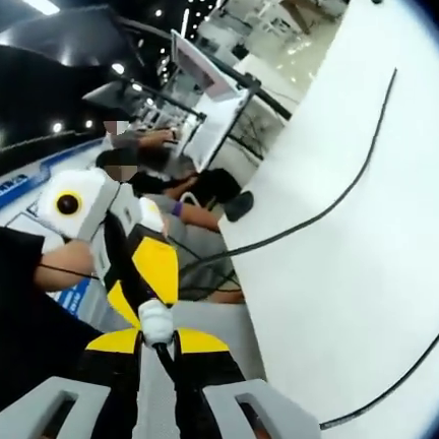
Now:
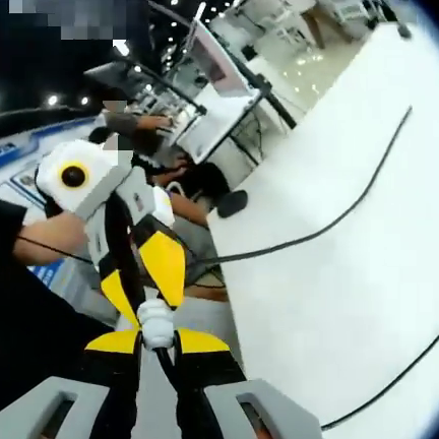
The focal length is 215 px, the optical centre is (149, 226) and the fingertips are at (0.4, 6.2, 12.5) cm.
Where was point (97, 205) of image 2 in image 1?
[96, 226]
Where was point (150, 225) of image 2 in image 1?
[139, 233]
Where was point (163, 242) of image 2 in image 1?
[152, 246]
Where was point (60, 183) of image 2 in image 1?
[57, 212]
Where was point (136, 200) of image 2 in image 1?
[126, 214]
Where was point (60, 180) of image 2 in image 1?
[56, 209]
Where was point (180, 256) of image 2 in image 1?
[172, 257]
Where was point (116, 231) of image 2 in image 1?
[115, 246]
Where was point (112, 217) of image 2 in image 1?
[110, 235]
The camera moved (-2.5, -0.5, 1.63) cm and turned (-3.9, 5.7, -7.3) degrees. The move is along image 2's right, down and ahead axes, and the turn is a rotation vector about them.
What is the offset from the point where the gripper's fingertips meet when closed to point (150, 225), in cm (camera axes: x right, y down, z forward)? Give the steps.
Match in image 1: (139, 233)
Lens distortion: small
Corrected for the turn = (139, 233) rotated by (3.9, -5.7, 7.3) degrees = (118, 216)
Disparity in x = 118 − 150 = -32 px
Pixels from centre = 118 − 149 = -31 px
Depth = (focal length × move right − pixels from centre × move ahead) ÷ disparity = (215 × (-2.5) − (-31) × 1.63) ÷ (-32) = (-537.5 − (-50.53)) ÷ (-32) = -486.97 ÷ (-32) = 15.2 cm
Right of the camera = (x − centre x) × depth ÷ focal length = (150 − 149) × 15.2 ÷ 215 = 0.1 cm
Down from the camera = (y − centre y) × depth ÷ focal length = (225 − 226) × 15.2 ÷ 215 = -0.1 cm
From the fingertips = (right, down, depth) − fingertips = (0.1, -0.1, 15.2) − (0.4, 6.2, 12.5) = (-0.3, -6.3, 2.7) cm
Would the fingertips close on that exact spot? no
